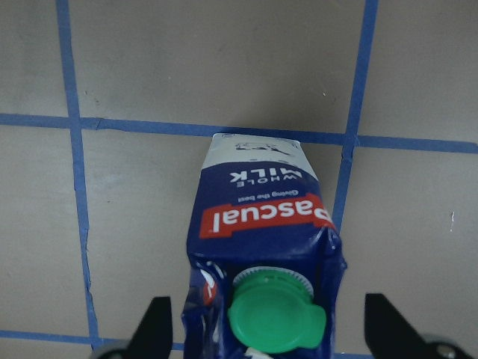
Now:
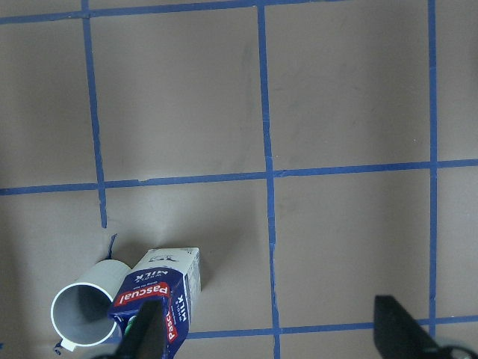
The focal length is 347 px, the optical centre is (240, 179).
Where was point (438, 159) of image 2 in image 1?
[359, 132]
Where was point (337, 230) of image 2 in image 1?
[184, 222]
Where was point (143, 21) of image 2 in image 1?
out of view
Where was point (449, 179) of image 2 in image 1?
[370, 166]
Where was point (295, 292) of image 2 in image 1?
[120, 297]
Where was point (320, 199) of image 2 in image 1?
[158, 172]
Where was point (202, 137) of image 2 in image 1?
out of view
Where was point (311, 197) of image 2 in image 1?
[143, 167]
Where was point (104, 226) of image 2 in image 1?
out of view
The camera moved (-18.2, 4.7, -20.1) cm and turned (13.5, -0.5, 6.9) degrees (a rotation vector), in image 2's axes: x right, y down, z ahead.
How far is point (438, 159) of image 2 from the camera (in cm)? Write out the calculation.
In image 1: (359, 132)
Lens distortion: small
Without the rotation = (359, 132) rotated by (-13.5, 0.5, -6.9) degrees = (360, 200)
Disparity in x = 360 − 438 = -78 px
Pixels from centre = 360 − 240 = 120 px
Depth = (focal length × move right − pixels from centre × move ahead) / disparity = (347 × (-18.2) − 120 × (-20.1)) / (-78) = (-6315.4 − (-2412)) / (-78) = -3903.4 / (-78) = 50.0 cm
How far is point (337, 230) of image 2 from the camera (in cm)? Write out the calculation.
In image 1: (184, 222)
Lens distortion: small
Without the rotation = (184, 222) rotated by (-13.5, 0.5, -6.9) degrees = (195, 316)
Disparity in x = 195 − 337 = -142 px
Pixels from centre = 195 − 240 = -45 px
Depth = (focal length × move right − pixels from centre × move ahead) / disparity = (347 × (-18.2) − (-45) × (-20.1)) / (-142) = (-6315.4 − 904.5) / (-142) = -7219.9 / (-142) = 50.8 cm
